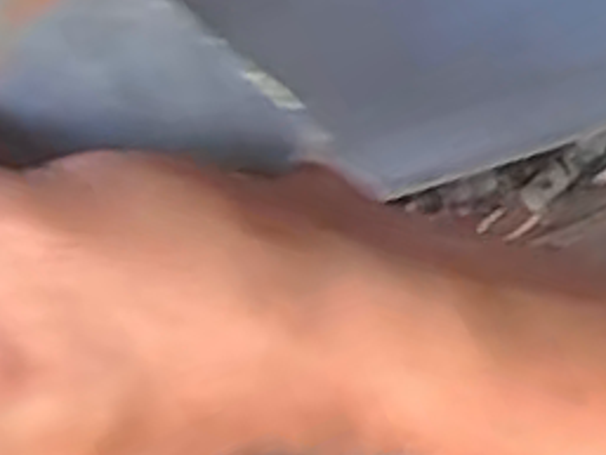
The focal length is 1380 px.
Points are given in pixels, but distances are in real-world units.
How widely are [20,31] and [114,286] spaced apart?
77mm

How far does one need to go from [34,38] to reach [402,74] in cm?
12.8

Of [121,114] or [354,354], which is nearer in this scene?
[354,354]

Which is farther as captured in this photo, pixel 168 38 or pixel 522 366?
pixel 168 38

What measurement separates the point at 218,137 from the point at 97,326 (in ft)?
0.19

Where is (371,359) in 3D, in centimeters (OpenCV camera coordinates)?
(1.2, 2.4, 25.4)

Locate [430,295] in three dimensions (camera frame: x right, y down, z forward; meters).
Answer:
(0.023, 0.013, 0.256)

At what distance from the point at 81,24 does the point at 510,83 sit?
164 mm

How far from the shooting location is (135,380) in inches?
9.97

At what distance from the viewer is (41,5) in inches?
11.70

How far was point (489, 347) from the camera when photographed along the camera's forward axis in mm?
255

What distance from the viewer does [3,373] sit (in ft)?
0.87

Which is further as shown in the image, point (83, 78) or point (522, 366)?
point (83, 78)

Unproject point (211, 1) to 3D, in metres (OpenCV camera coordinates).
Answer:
(-0.023, -0.058, 0.350)

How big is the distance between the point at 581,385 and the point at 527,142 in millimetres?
195

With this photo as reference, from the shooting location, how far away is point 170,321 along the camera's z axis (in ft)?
0.82

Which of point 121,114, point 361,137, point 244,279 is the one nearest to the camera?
point 244,279

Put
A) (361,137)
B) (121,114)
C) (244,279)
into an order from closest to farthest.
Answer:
(244,279) < (121,114) < (361,137)

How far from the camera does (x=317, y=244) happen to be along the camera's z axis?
10.07 inches

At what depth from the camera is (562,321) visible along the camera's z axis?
0.846 ft

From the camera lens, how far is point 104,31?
0.966ft

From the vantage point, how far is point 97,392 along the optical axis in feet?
0.83

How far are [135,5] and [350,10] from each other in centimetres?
8.8
